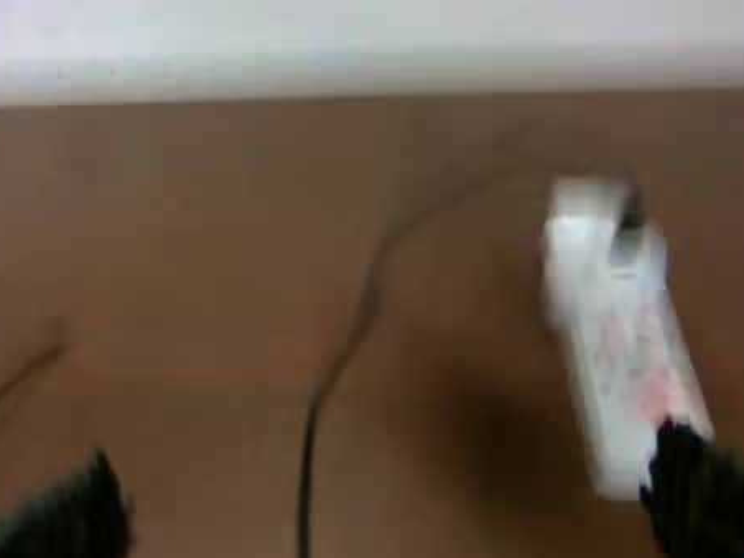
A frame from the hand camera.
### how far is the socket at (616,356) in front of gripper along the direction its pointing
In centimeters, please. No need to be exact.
roughly 22 centimeters

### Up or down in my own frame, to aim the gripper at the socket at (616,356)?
down

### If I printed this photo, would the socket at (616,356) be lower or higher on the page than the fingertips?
higher

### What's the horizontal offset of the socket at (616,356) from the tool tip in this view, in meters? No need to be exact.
0.15 meters right

